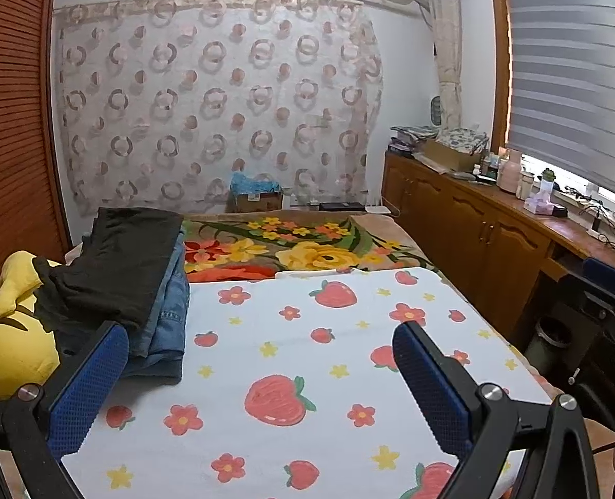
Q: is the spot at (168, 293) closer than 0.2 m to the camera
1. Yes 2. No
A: 2
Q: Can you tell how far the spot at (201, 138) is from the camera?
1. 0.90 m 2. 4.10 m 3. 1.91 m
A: 3
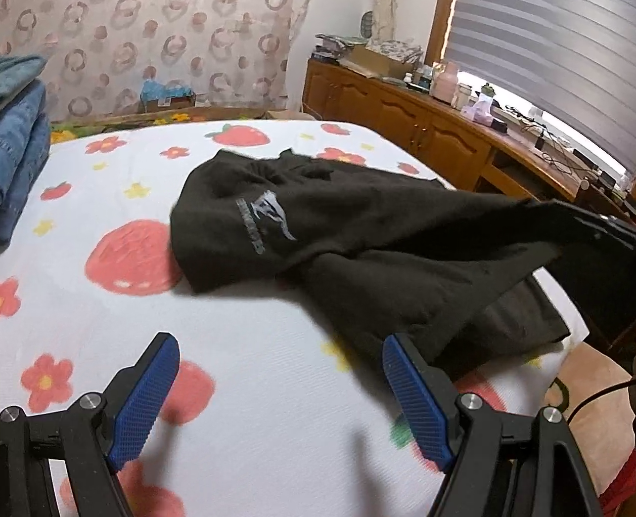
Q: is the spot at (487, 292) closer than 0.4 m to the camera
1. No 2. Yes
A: 2
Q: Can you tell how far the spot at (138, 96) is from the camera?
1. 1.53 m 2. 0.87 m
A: 1
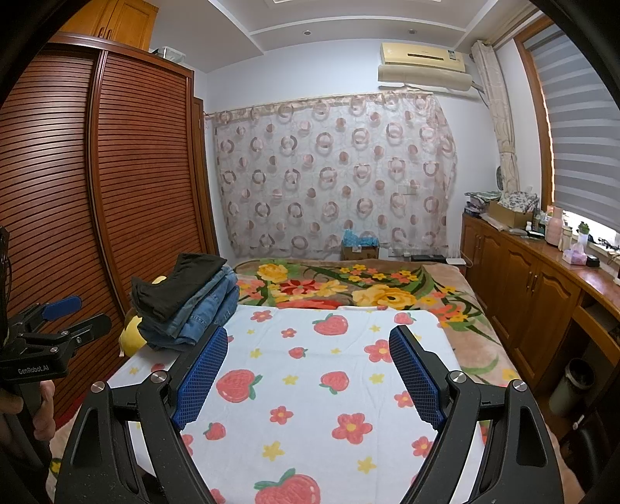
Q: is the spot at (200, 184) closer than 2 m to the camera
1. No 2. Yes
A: 2
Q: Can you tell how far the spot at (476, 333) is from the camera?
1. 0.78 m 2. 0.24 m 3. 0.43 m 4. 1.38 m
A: 1
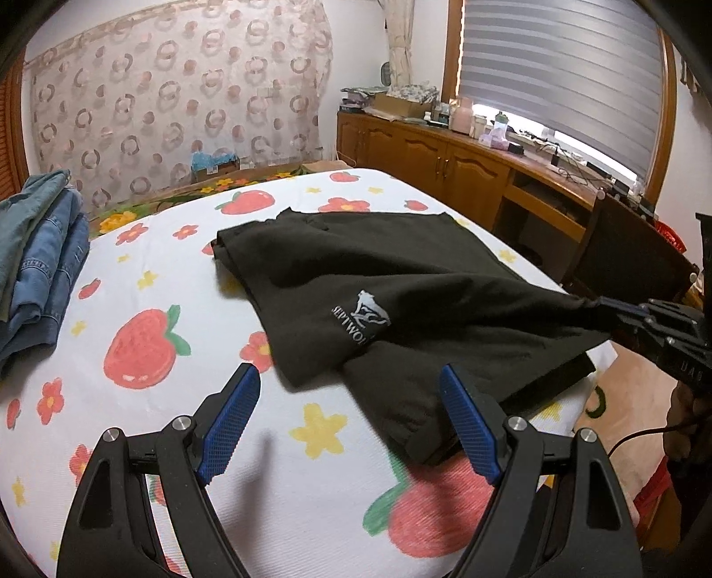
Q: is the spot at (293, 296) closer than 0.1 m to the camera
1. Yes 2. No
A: 2
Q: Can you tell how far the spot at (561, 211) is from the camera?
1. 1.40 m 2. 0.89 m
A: 2
